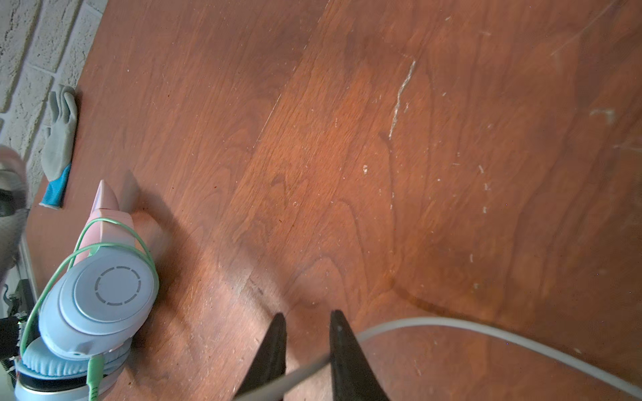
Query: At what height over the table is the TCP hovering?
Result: 6.8 centimeters.
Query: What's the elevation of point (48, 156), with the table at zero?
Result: 1.9 centimeters.
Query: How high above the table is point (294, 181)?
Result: 0.0 centimeters.
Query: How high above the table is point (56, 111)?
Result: 1.9 centimeters.
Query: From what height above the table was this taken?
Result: 15.7 centimeters.
